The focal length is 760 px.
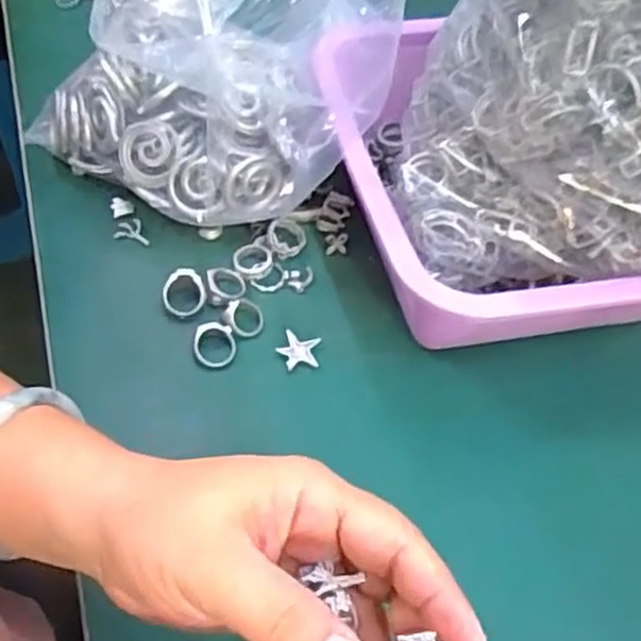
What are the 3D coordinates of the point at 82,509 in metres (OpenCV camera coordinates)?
(-0.081, 0.064, 0.246)

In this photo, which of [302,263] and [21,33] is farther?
[21,33]

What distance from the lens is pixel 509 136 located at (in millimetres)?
363

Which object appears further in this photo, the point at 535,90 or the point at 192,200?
the point at 192,200

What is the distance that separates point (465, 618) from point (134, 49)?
1.052 feet

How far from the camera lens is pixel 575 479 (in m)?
0.408

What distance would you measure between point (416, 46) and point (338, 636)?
1.252 ft

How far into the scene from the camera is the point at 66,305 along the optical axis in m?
0.419

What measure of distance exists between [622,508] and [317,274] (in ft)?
0.668

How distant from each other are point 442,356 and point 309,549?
8.33 inches

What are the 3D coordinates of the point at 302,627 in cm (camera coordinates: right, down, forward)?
(-0.6, 8.5, 20.9)

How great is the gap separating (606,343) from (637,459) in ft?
0.238

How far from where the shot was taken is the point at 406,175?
1.382 ft

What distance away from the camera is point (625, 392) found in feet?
1.454

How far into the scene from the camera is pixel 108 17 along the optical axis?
37.2cm

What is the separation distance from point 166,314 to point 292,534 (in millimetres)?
208

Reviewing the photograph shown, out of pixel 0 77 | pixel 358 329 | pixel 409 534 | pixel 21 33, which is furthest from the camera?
pixel 0 77

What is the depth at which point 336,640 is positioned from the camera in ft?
0.691

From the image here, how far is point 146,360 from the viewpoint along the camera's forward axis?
1.339 ft

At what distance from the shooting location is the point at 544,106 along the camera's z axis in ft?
1.095

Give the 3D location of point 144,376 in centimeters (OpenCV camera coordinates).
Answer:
(-9.7, 3.1, 40.2)

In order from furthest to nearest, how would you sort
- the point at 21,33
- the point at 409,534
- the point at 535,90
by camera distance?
the point at 21,33 > the point at 535,90 > the point at 409,534

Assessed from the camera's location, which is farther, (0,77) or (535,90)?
(0,77)
